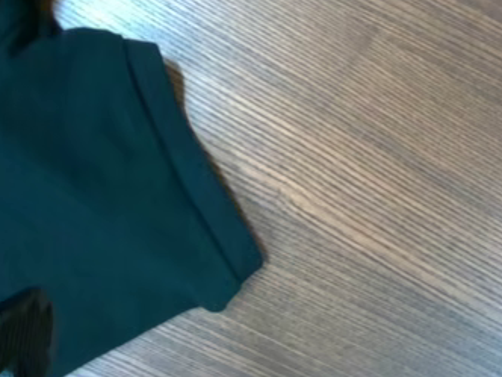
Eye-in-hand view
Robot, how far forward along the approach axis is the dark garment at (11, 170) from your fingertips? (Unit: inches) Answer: 4.5 inches more.
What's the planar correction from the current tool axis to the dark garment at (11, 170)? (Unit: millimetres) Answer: It's 124 millimetres to the left and 34 millimetres down in the gripper's frame.
